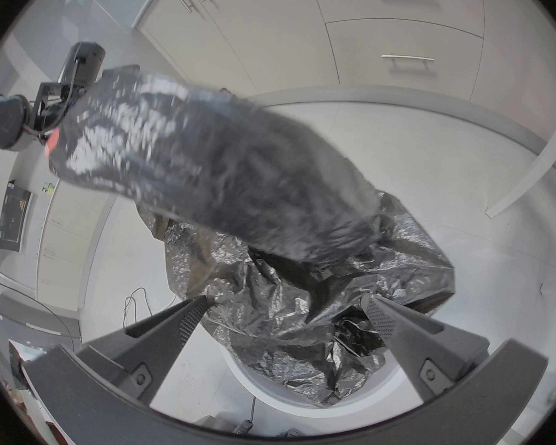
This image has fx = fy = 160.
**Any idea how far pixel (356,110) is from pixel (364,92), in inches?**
3.0 inches

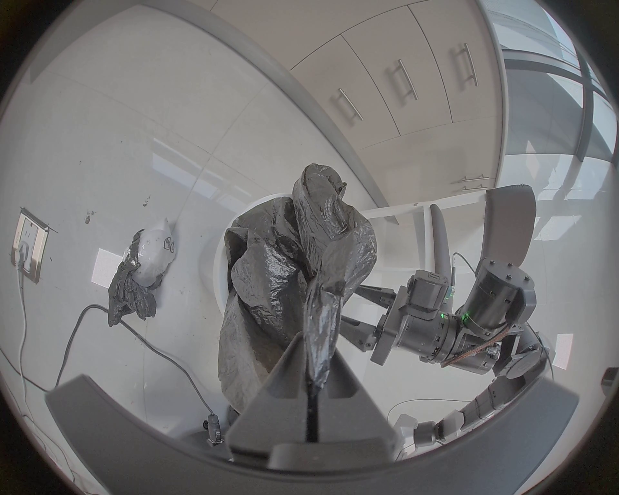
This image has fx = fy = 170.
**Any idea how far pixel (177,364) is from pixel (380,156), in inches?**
41.6 inches

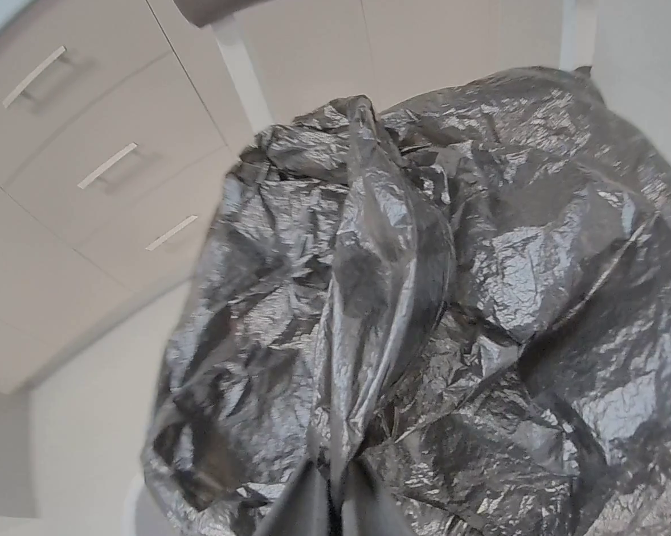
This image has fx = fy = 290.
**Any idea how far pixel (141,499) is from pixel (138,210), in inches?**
23.0 inches

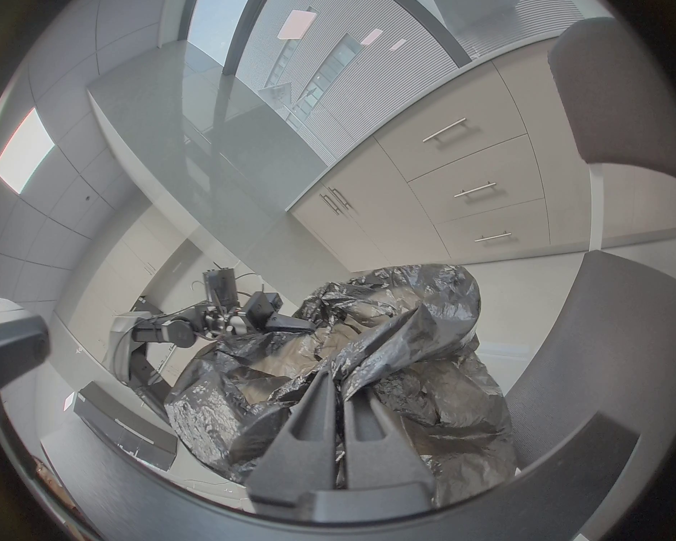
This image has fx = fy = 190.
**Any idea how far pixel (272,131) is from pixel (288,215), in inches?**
27.0 inches

